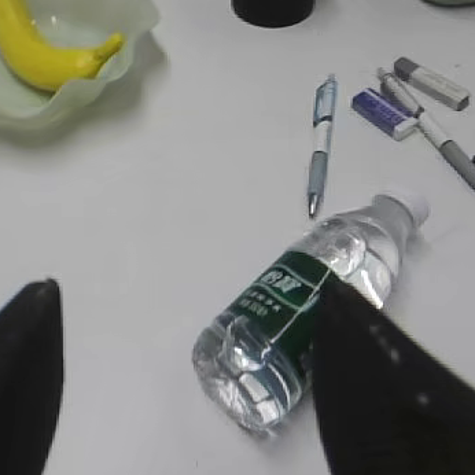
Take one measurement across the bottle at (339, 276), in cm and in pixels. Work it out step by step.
True size ≈ 17.5 cm
Opposite edges: (215, 401), (420, 196)
Size in pixels = √((420 - 215)² + (401 - 196)²) = 290 px
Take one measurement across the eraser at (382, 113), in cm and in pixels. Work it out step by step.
True size ≈ 5.1 cm
Opposite edges: (355, 94), (409, 132)
Size in pixels = √((409 - 355)² + (132 - 94)²) = 66 px
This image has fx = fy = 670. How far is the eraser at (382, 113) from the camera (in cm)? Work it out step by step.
Depth = focal length · true size / size in pixels = 670 · 5.1 / 66 = 51.8 cm
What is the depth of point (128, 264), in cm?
44.0
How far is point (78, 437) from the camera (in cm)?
36.5
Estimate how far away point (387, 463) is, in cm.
8.3
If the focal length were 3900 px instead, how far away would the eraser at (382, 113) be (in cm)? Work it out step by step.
Depth = focal length · true size / size in pixels = 3900 · 5.1 / 66 = 301.4 cm
